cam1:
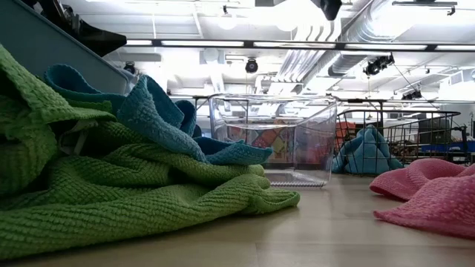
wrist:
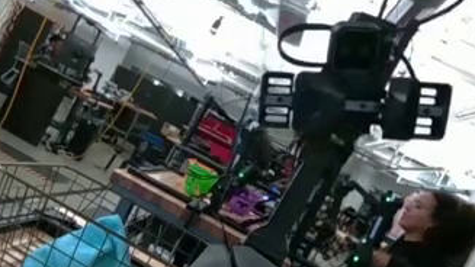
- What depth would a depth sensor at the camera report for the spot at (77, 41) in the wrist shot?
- 5.57 m
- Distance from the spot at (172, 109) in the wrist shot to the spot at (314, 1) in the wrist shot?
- 1.97 m
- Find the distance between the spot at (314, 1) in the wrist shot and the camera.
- 4.86 m
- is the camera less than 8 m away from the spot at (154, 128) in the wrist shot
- Yes
